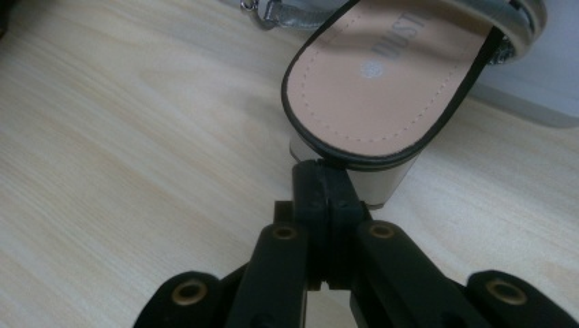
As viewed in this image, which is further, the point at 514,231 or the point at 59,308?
the point at 59,308

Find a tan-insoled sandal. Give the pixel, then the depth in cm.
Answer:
(389, 75), 9.5 cm

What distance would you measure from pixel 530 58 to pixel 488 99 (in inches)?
0.99

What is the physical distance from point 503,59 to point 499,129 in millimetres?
35

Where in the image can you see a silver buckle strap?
(287, 11)

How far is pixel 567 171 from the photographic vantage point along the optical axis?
0.141 metres

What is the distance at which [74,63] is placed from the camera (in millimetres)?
195

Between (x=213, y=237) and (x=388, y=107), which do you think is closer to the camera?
(x=388, y=107)

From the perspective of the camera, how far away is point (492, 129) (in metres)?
0.150

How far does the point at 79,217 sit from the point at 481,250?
216 millimetres

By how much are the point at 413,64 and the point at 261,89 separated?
0.314ft

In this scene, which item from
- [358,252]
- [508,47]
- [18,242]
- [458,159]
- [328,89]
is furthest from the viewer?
[18,242]

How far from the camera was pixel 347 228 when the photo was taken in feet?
0.250

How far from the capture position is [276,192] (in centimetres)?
15.9

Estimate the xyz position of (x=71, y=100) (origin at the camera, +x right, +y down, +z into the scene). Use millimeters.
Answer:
(-139, -41, 189)

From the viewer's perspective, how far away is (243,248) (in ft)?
0.510

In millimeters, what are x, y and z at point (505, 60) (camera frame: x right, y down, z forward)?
(100, -48, 136)

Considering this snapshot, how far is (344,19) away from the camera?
11.2cm

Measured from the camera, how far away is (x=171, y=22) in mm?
191
